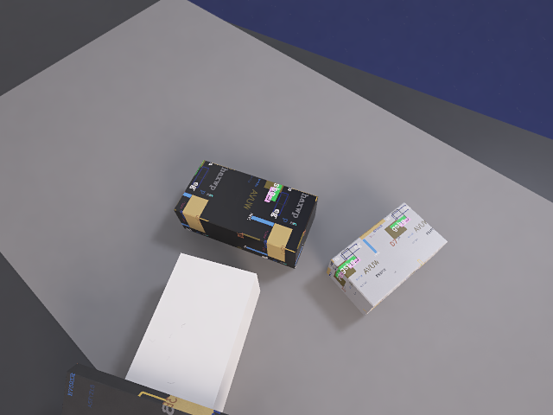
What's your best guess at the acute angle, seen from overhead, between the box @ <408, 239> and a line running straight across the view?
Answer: 38 degrees.
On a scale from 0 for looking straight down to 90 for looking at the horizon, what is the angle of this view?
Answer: 29 degrees.
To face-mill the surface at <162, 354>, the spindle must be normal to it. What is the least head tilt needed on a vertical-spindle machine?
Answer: 0 degrees.
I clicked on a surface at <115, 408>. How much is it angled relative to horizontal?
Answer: 37 degrees.
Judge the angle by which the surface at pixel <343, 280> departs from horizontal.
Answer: 89 degrees.
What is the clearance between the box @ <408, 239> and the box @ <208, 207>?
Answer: 27mm.
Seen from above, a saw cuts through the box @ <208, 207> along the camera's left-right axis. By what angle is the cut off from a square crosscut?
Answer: 66 degrees.
